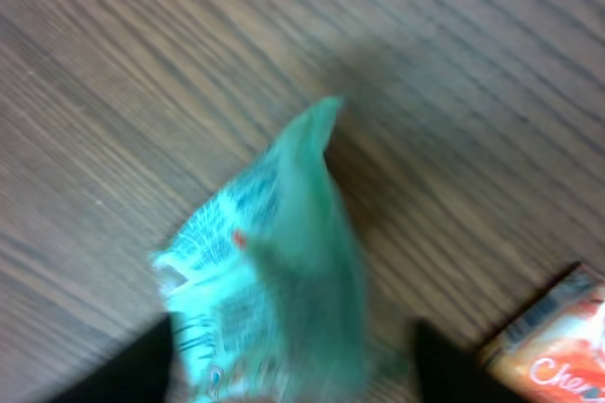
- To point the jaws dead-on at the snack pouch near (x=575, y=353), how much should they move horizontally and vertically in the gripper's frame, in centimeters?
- right 12cm / down 6cm
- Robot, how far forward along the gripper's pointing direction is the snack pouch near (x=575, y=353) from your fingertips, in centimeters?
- 4cm
